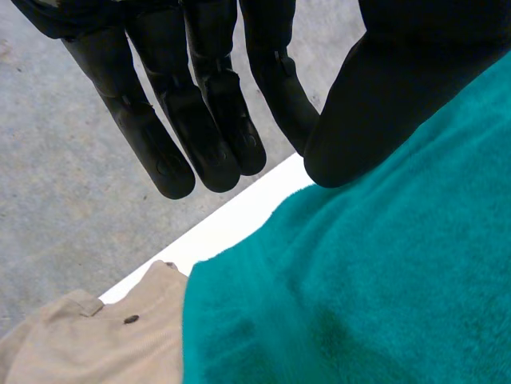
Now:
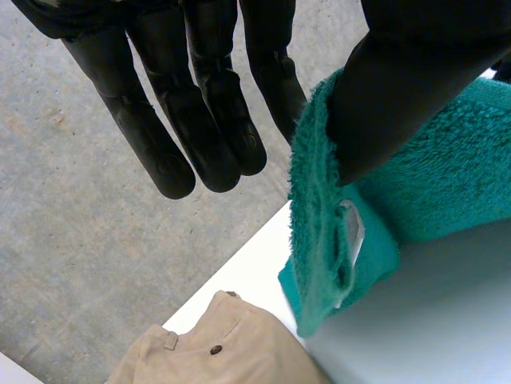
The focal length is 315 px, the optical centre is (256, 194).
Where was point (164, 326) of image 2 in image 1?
[101, 297]
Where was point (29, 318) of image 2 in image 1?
out of view
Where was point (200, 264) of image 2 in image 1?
[150, 235]
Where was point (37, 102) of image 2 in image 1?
out of view
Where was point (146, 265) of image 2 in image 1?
[89, 227]
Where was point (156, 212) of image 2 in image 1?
[106, 171]
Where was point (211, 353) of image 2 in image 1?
[125, 322]
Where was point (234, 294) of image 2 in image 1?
[171, 264]
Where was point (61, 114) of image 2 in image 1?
[6, 45]
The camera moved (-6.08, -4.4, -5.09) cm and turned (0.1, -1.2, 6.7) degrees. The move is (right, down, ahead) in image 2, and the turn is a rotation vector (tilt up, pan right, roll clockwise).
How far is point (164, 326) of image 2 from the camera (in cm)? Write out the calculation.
In image 1: (101, 297)
Lens distortion: small
Corrected for the turn = (101, 297) rotated by (-0.1, 1.2, -6.7) degrees = (122, 313)
Shift in x = 122 - 164 = -42 px
Pixels from centre = 122 - 256 = -134 px
Depth = (focal length × move right - pixels from centre × move ahead) / shift = (315 × (-6.08) - (-134) × (-5.09)) / (-42) = (-1915.2 - 682.06) / (-42) = -2597.26 / (-42) = 61.8 cm
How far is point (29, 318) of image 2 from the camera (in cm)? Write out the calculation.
In image 1: out of view, so can't triangulate
Depth by eye ≈ 53.3 cm
